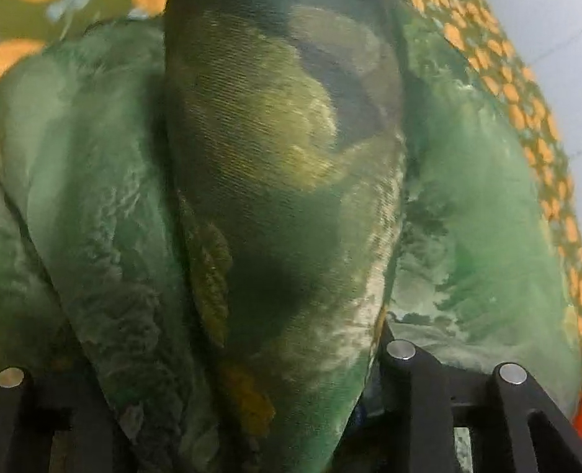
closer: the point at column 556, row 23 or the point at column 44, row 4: The point at column 44, row 4.
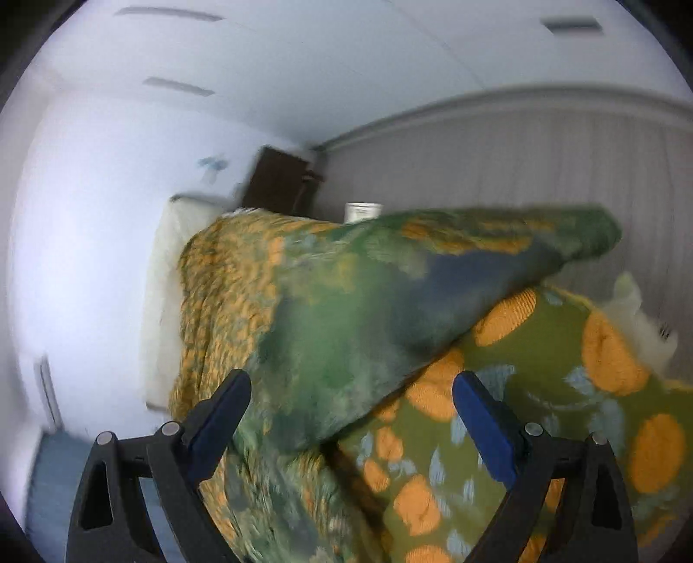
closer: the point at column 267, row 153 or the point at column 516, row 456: The point at column 516, row 456.
